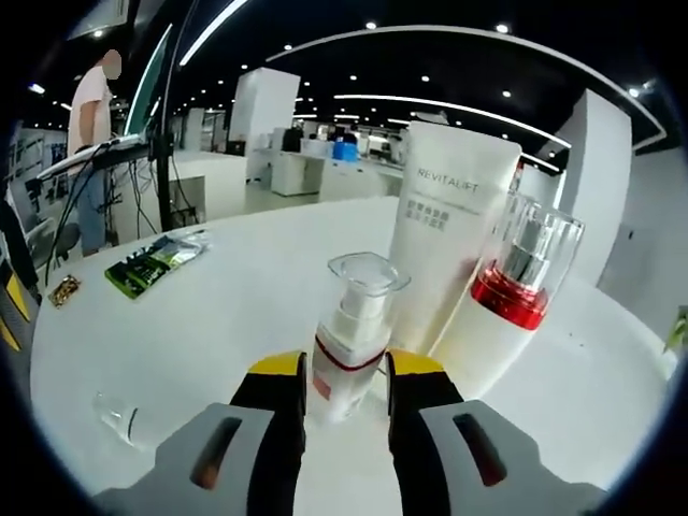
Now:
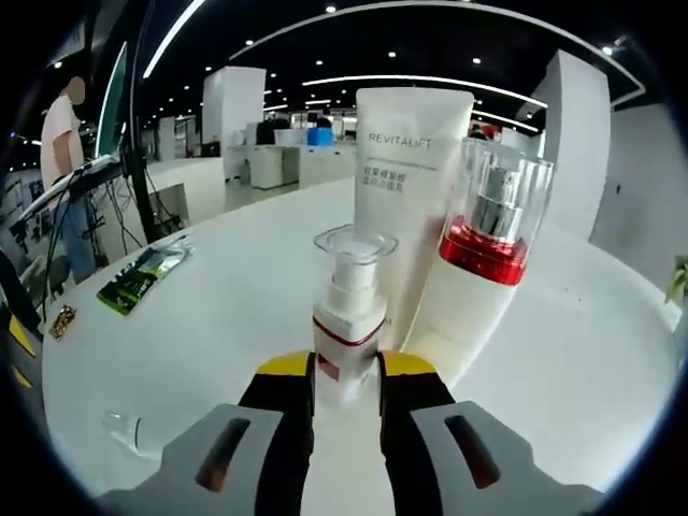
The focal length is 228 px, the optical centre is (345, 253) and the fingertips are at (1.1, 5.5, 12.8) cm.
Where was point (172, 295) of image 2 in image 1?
[183, 288]
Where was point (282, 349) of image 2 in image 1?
[278, 350]
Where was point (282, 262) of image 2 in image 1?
[297, 275]
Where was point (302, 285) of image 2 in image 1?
[311, 298]
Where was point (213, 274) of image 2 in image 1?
[228, 275]
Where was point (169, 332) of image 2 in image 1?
[176, 325]
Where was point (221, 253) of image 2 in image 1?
[239, 254]
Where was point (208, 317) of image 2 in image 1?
[218, 317]
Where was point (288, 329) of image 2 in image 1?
[295, 340]
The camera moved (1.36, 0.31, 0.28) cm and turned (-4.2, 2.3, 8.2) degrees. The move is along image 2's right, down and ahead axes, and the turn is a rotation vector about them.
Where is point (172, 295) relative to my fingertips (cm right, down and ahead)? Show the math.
Same point in image 1: (183, 288)
Lens distortion: too large to triangulate
Depth by eye ≈ 21.2 cm
Right of the camera ≈ -20.8 cm
Down from the camera ≈ 5.0 cm
Offset = (right, down, depth) - fingertips = (-20.8, 5.0, 21.2) - (1.1, 5.5, 12.8) = (-21.9, -0.5, 8.4) cm
Is that point where the fingertips would close? no
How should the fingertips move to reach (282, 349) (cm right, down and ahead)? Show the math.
Same point in image 1: (278, 350)
Lens distortion: too large to triangulate
Depth by eye ≈ 17.4 cm
Right of the camera ≈ -5.3 cm
Down from the camera ≈ 8.1 cm
Offset = (right, down, depth) - fingertips = (-5.3, 8.1, 17.4) - (1.1, 5.5, 12.8) = (-6.4, 2.6, 4.6) cm
Is that point where the fingertips would close? no
